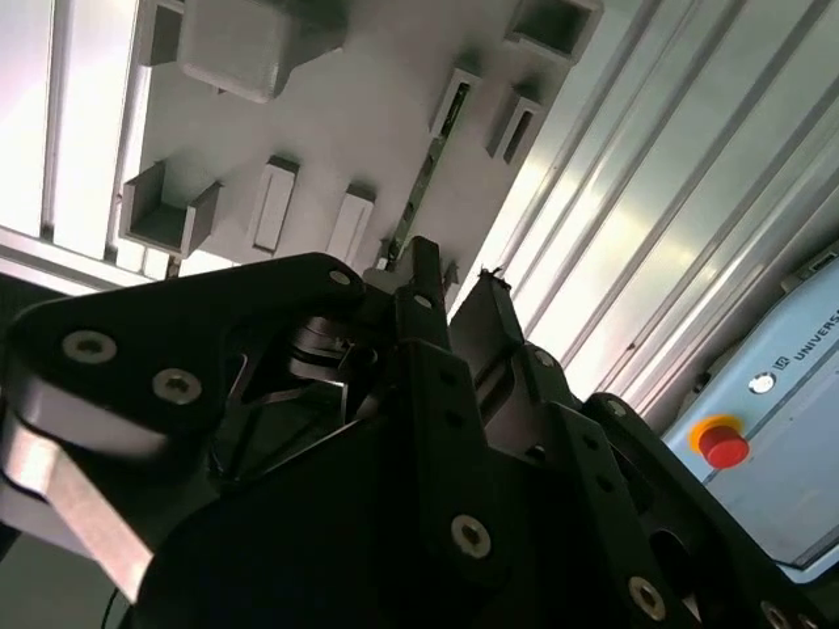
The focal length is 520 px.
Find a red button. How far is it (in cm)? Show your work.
Position in the image: (724, 448)
Opposite edges: (714, 428), (733, 465)
Span in pixels = √((733 - 714)² + (465 - 428)²) = 42 px
Actual span ≈ 2.8 cm
Distance from the camera = focal length · actual span / span in pixels = 520 · 2.8 / 42 = 34.7 cm
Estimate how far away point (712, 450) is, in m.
0.349
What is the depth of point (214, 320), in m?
0.083
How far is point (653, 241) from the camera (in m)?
0.335
